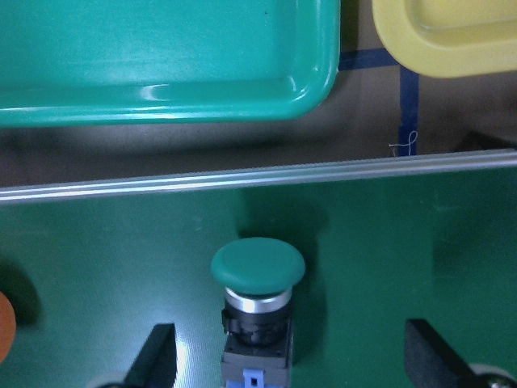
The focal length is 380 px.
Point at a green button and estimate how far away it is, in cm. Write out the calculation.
Pixel: (257, 266)
Edges: (212, 266), (304, 266)
Size in pixels = 304 - 212 = 92 px
True size: about 4.0 cm
Depth = focal length * true size / size in pixels = 380 * 4.0 / 92 = 16.5 cm
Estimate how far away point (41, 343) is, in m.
0.208
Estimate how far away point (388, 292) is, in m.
0.172
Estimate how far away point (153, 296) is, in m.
0.189
